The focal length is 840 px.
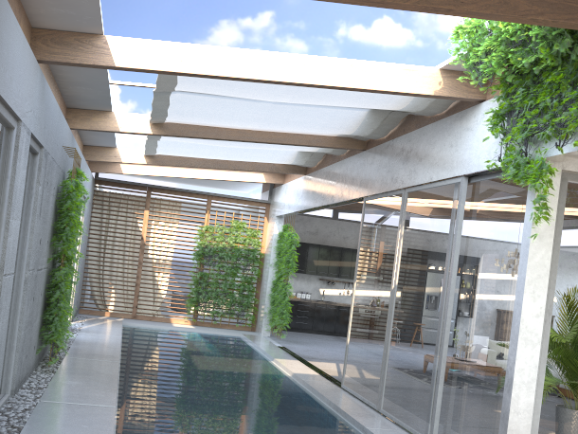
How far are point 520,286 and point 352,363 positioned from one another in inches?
195

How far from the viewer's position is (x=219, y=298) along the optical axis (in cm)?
1959

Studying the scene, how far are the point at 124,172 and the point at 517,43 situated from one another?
12.8 m

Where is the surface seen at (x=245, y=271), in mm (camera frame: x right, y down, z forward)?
(-1012, 1288, 19791)

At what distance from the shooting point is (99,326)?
16.6 meters

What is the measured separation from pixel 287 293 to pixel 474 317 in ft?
33.0

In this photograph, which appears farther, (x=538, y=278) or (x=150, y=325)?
(x=150, y=325)

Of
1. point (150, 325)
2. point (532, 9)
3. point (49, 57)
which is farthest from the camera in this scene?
point (150, 325)

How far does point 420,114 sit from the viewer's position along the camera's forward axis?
9.66 metres

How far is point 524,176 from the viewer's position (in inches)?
265

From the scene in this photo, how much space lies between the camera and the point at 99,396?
8.87 meters

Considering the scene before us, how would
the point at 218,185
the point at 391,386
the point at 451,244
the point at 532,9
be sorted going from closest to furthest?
the point at 532,9, the point at 451,244, the point at 391,386, the point at 218,185

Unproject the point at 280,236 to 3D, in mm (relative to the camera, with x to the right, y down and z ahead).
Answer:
(-179, 446, 19056)

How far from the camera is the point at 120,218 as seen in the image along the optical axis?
785 inches

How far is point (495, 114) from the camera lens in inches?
291

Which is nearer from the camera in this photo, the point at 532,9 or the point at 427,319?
the point at 532,9

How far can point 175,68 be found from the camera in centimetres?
760

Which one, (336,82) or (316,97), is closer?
(336,82)

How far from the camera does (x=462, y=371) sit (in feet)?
26.1

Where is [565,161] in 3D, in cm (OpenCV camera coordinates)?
(227, -45, 687)

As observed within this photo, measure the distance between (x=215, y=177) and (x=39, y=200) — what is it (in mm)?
10039

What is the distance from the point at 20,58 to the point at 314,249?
15.8 meters

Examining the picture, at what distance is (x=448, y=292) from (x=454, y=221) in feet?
2.39
